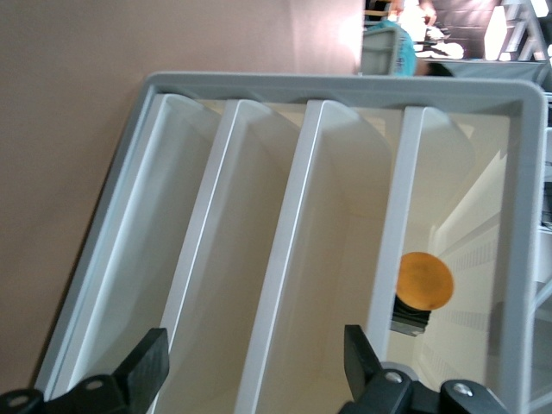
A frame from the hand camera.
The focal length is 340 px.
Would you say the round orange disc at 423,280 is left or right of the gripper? right
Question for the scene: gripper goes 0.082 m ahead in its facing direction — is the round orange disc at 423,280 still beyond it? no
